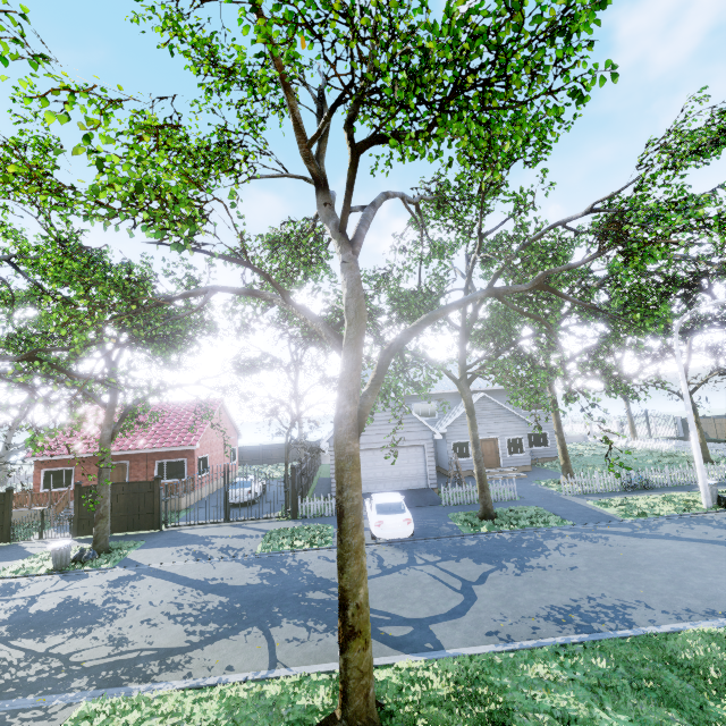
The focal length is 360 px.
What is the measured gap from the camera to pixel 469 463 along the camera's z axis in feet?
85.3

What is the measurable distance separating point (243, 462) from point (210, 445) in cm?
1492

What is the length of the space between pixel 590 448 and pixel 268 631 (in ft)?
117

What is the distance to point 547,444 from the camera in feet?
97.0

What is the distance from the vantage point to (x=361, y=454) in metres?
20.9

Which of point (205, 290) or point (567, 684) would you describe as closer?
point (567, 684)

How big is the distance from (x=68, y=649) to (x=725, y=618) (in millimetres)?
15288

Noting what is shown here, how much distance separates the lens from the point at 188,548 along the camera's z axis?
15219mm

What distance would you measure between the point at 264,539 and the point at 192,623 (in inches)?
246

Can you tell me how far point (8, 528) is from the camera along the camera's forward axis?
57.5 feet

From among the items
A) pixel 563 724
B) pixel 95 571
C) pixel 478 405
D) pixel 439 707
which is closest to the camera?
pixel 563 724

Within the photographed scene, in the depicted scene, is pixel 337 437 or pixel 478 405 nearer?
pixel 337 437

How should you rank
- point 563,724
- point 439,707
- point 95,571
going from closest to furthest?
point 563,724, point 439,707, point 95,571

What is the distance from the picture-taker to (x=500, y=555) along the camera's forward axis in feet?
40.8

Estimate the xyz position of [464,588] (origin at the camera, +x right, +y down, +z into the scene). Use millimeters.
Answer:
(2891, 6412, 10336)

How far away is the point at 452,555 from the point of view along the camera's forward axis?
12742 mm

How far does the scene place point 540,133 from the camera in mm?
10695

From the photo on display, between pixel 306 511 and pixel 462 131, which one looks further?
pixel 306 511

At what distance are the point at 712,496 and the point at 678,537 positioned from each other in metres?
5.15

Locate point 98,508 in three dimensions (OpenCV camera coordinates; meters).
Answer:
(-11.25, 6.19, 15.42)

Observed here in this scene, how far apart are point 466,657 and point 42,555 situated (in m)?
17.6

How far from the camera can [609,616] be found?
8531mm

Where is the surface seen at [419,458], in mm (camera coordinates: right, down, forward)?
(3256, 5558, 21047)
